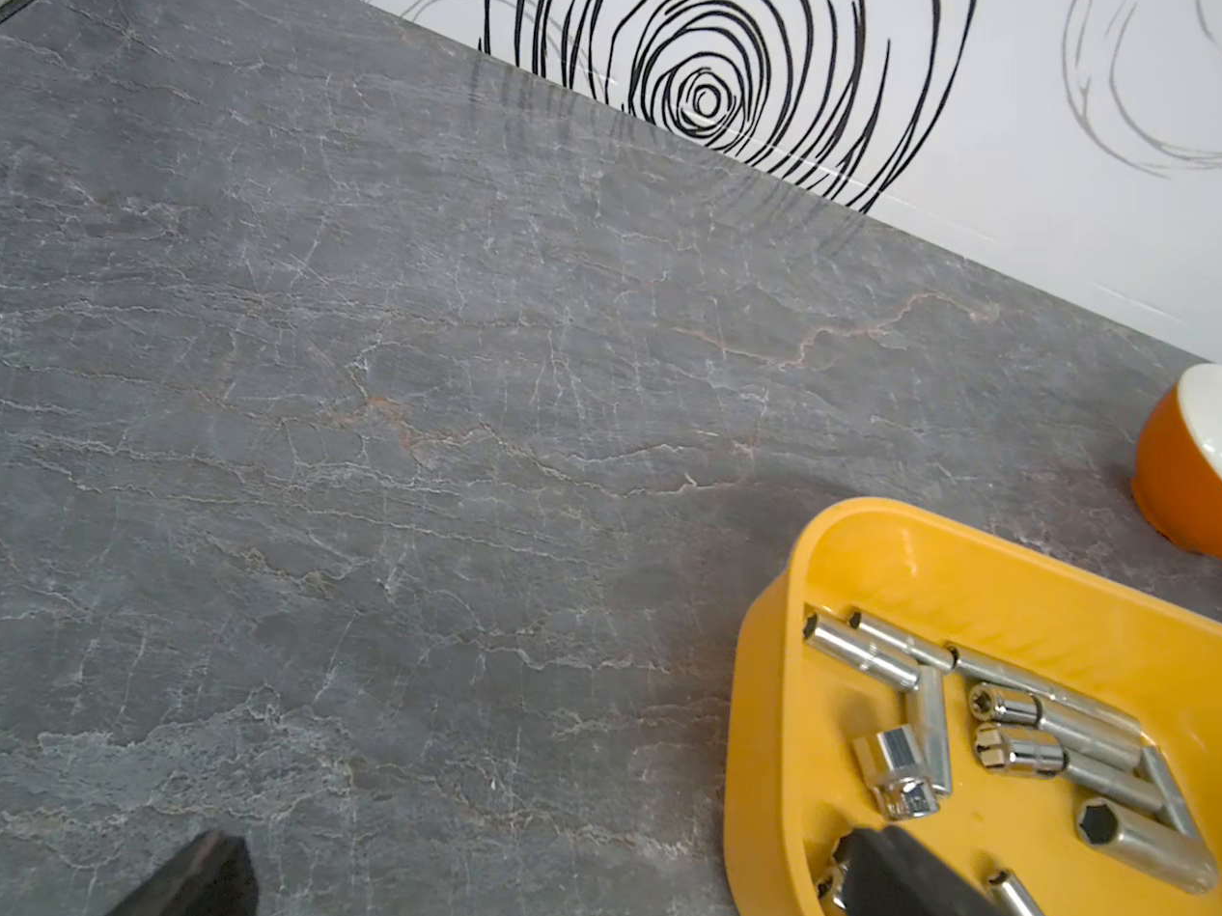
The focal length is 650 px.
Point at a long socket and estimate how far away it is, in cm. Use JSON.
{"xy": [1109, 826], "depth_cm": 26.2}
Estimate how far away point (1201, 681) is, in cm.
27.6
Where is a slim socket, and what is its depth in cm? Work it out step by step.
Position in the image: (1000, 706)
Endpoints: (970, 694), (1140, 753)
Apparent size = sqrt((1140 - 970)^2 + (753 - 694)^2) = 180 px
Physical size: about 7.5 cm
Depth = focal length * physical size / apparent size = 650 * 7.5 / 180 = 27.1 cm
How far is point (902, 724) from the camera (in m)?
0.277
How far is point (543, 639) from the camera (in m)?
0.259
